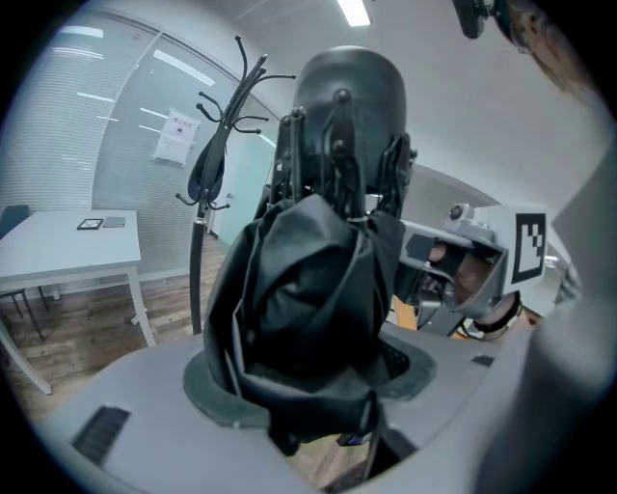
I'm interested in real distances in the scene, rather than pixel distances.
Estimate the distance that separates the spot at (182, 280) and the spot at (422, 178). 3.17 meters
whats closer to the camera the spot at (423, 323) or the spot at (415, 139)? The spot at (423, 323)
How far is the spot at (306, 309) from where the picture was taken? 0.06 meters
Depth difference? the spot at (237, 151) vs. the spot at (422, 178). 0.93 meters
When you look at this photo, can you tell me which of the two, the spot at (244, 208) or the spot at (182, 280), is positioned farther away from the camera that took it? The spot at (244, 208)
